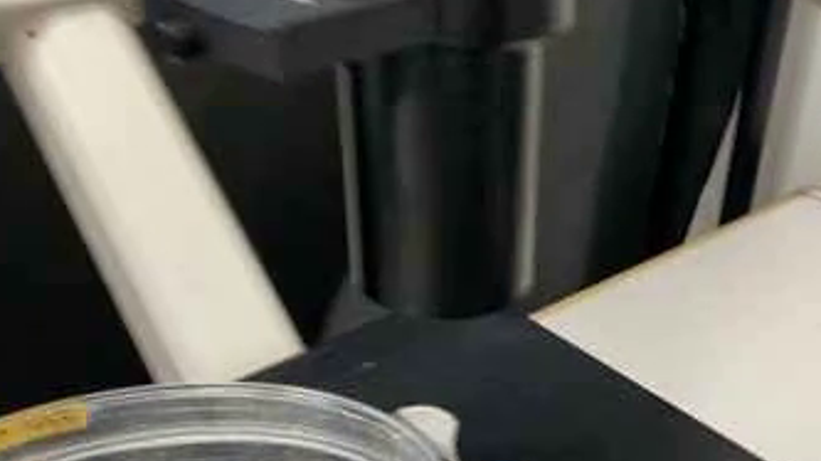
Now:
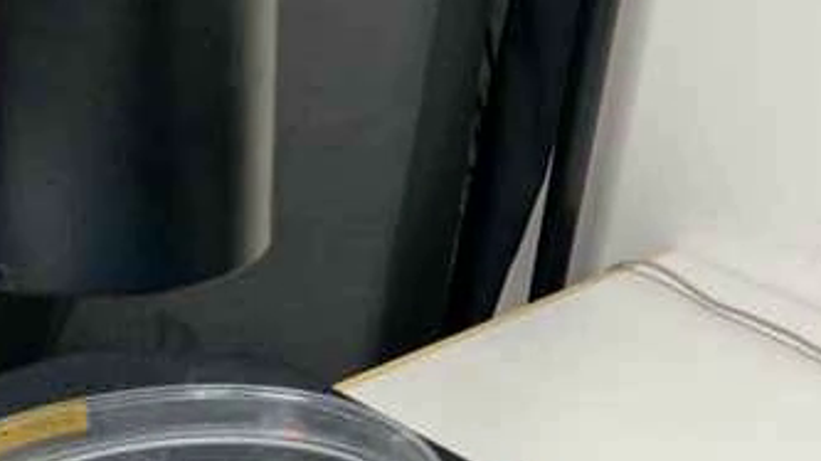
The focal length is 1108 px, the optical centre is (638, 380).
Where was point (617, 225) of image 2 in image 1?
[798, 155]
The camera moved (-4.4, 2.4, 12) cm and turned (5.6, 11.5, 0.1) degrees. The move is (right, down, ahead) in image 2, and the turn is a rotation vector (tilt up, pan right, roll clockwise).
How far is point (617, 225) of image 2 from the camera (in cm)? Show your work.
Match in image 1: (798, 155)
Lens distortion: small
Without the rotation = (798, 155) rotated by (-5.6, -11.5, -0.1) degrees = (573, 268)
Disparity in x = 573 - 617 = -44 px
Pixels from centre = 573 - 638 = -65 px
Depth = (focal length · move right - pixels from centre · move ahead) / disparity = (1108 · (-4.4) - (-65) · 12) / (-44) = (-4875.2 - (-780)) / (-44) = -4095.2 / (-44) = 93.1 cm
